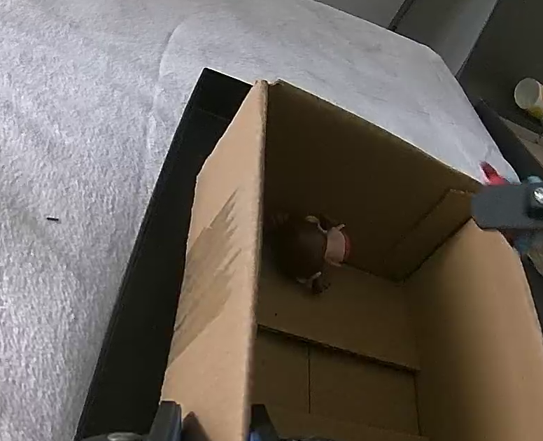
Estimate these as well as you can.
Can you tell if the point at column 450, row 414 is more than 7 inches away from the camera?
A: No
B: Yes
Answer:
B
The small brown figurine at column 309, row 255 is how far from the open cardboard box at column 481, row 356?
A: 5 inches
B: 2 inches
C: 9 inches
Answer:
A
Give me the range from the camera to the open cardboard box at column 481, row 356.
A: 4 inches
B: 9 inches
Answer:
B
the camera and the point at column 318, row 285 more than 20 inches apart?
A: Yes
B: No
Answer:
B
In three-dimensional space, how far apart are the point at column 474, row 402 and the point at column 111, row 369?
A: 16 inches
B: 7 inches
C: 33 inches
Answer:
B
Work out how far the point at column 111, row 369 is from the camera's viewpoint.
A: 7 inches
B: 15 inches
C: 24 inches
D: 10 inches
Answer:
A
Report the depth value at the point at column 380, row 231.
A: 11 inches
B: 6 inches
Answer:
A
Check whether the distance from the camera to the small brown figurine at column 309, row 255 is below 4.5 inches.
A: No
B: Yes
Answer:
A
